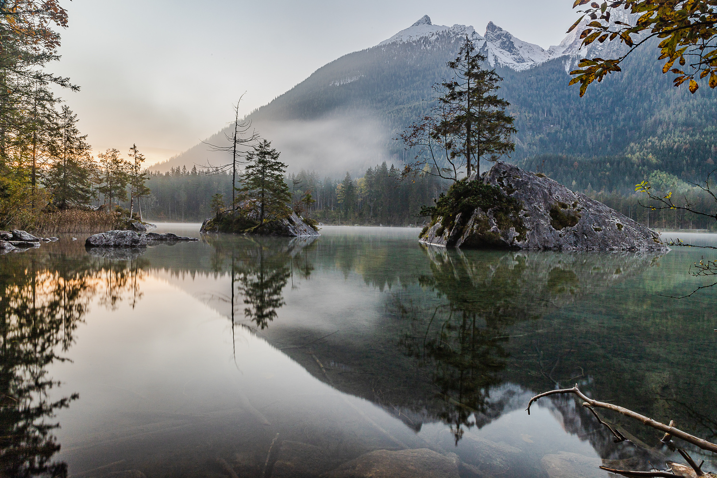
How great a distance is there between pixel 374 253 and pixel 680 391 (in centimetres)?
1116

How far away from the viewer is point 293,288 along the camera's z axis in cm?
624

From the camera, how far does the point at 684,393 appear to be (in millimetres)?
2424

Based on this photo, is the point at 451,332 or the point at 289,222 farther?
the point at 289,222

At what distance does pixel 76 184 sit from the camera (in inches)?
1416

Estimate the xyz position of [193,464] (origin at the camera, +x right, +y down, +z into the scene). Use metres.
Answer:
(-0.81, 1.11, 1.67)

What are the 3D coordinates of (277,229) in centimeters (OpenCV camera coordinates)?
(-638, -75, 2667)

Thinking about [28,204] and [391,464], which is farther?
[28,204]

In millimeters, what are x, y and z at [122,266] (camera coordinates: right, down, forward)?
(-5867, 687, 8430)

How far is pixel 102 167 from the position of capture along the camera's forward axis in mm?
45250

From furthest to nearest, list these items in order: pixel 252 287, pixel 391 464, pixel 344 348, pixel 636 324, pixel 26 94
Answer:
pixel 26 94 > pixel 252 287 > pixel 636 324 > pixel 344 348 > pixel 391 464

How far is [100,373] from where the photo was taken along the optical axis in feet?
8.75

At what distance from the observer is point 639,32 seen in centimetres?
174

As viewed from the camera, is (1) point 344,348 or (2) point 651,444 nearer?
(2) point 651,444

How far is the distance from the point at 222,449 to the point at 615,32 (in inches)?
116

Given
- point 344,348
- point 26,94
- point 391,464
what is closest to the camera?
point 391,464

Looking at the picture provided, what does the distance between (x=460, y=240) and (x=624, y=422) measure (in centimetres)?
1548

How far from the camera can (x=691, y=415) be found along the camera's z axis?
2.13 m

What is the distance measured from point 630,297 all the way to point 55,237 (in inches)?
1038

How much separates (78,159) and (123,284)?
41618 millimetres

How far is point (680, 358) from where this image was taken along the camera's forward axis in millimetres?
3090

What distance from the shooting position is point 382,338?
361 centimetres

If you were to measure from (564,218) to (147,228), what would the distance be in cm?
3819
